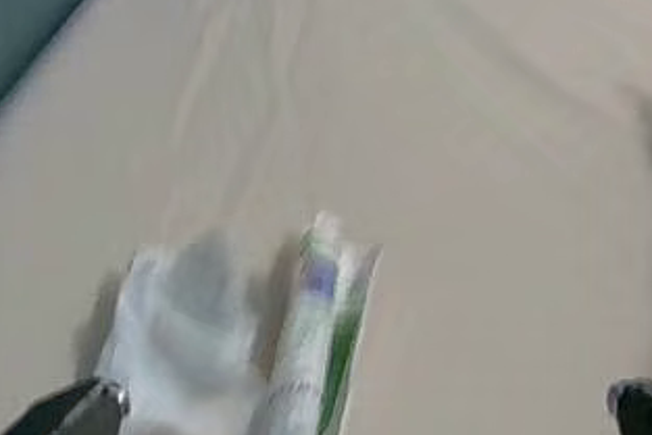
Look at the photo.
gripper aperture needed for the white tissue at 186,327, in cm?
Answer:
5.0 centimetres
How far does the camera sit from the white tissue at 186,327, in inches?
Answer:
12.1 inches
